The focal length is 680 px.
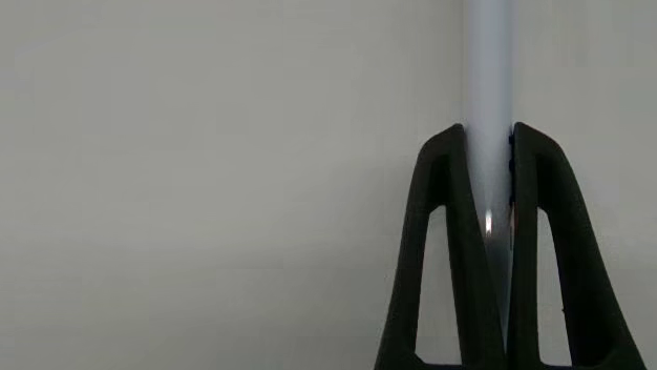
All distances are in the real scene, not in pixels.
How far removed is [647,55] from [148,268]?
0.135 meters

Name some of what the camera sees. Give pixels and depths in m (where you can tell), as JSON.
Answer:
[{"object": "plain white table", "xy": [61, 165], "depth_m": 0.176}, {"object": "thin white pen", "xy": [488, 52]}]

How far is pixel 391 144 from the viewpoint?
168mm

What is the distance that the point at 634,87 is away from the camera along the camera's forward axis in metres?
0.164

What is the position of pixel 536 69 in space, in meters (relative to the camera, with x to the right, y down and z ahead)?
(0.054, -0.030, 0.168)

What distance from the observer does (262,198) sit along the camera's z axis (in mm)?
169

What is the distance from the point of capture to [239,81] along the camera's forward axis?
0.176 meters

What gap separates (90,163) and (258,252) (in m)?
0.047

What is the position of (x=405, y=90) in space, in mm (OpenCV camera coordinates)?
(20, -24, 171)

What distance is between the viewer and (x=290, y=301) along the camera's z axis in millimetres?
163

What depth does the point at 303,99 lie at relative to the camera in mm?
173

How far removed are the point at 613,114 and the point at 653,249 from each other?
3.5 cm

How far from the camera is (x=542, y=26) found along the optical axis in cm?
17.0

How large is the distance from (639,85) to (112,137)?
0.437 feet

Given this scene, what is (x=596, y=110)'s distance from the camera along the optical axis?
16.4 cm
